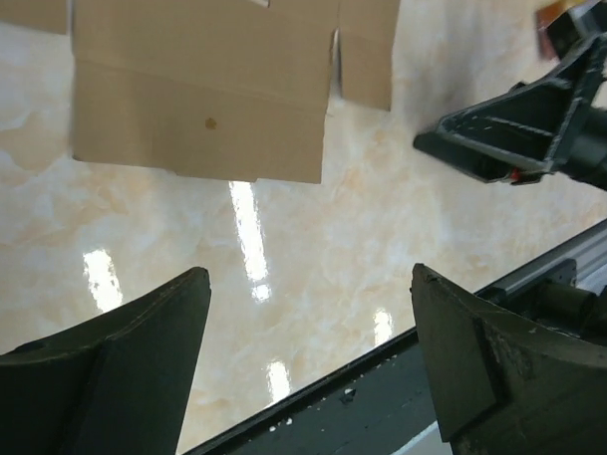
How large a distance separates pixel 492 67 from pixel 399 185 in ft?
0.609

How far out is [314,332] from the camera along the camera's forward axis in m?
0.351

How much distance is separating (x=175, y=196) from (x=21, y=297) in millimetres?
107

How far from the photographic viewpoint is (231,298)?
300mm

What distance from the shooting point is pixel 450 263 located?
440 millimetres

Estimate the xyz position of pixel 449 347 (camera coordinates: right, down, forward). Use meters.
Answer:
(0.041, 0.034, 0.109)

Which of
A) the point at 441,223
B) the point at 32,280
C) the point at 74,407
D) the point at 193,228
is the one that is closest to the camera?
the point at 74,407

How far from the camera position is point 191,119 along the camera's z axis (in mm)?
261

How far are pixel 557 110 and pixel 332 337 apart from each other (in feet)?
0.853

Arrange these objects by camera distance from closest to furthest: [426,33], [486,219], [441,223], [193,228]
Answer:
[193,228] → [426,33] → [441,223] → [486,219]

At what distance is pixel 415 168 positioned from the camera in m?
0.384

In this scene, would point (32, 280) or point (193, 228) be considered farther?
point (193, 228)

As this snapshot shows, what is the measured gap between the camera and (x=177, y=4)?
0.244 m

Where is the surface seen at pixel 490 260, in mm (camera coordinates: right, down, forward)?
(234, 41, 483)

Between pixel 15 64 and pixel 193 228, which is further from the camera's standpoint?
pixel 193 228

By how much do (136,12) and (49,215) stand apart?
13.2cm

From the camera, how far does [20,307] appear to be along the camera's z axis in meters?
0.227

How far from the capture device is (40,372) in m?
0.059

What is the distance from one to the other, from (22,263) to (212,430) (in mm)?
190

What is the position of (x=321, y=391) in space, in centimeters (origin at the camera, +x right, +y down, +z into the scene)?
(1.7, 15.6, 36.9)

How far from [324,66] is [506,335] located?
0.274 m

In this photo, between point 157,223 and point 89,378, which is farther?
point 157,223

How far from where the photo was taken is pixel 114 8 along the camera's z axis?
0.740 feet
